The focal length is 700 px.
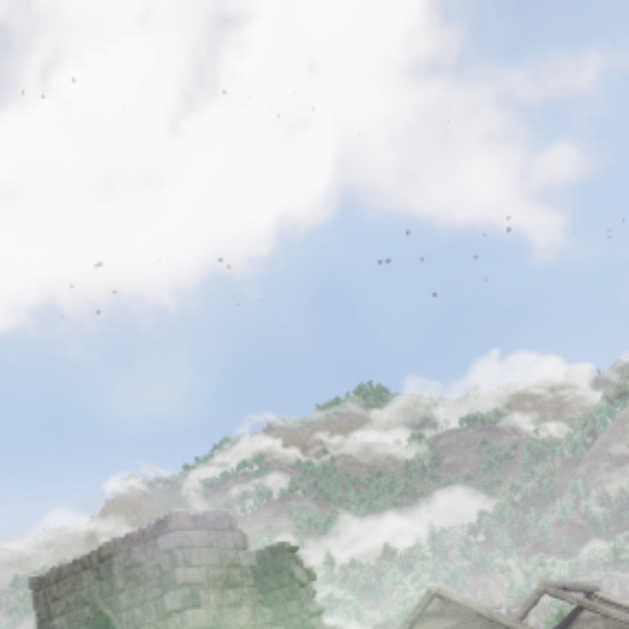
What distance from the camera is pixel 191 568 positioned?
42.7 feet

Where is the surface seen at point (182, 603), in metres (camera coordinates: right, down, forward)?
(-2.55, 5.79, 12.58)

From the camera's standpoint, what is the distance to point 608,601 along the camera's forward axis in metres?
34.8

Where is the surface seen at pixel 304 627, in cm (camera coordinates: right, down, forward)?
(-25, 844, 1736)

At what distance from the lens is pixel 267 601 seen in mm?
18285

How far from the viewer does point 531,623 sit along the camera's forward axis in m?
76.8

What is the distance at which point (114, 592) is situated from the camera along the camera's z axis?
1400 cm

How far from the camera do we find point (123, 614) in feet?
44.8

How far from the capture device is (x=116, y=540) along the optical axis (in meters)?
14.4

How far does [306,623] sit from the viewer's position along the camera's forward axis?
17347 millimetres

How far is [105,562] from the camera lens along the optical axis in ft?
47.3
